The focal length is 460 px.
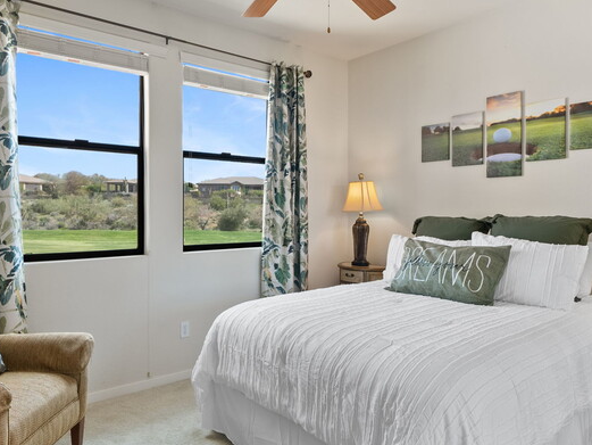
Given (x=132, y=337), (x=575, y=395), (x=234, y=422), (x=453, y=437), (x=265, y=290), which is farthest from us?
(x=265, y=290)

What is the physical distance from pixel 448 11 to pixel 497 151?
108cm

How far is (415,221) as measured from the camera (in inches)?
144

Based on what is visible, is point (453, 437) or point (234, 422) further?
point (234, 422)

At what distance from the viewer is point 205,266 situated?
11.6 feet

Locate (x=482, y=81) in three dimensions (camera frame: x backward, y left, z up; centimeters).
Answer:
(-344, -139, 106)

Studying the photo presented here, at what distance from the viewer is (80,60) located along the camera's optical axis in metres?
2.89

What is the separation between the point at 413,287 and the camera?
2.72 metres

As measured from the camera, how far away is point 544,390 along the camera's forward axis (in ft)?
5.74

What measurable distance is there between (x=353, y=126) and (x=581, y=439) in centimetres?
309

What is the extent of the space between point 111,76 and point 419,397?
2869 mm

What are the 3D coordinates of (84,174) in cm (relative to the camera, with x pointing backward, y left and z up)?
(-308, 144, 33)

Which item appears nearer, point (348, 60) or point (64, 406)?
point (64, 406)

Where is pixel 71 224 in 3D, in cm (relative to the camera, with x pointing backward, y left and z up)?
(-303, 151, -1)

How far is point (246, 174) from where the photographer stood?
392 cm

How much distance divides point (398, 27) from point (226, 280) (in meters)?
2.43

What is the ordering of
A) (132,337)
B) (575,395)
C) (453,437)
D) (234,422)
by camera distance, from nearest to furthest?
(453,437)
(575,395)
(234,422)
(132,337)

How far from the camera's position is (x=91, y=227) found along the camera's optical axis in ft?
10.2

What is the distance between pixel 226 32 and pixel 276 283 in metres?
2.06

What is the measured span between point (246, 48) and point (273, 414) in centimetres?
280

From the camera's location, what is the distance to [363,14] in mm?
3376

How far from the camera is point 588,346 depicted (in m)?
2.09

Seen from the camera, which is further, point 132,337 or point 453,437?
point 132,337
